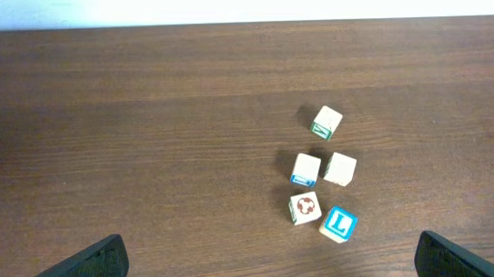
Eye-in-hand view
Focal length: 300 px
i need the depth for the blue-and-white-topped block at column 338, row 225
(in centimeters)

about 34.2 cm

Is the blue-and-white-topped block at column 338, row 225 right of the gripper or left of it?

right

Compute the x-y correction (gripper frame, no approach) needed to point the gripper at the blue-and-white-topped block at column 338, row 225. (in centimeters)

7.5 cm to the right and 16.2 cm down

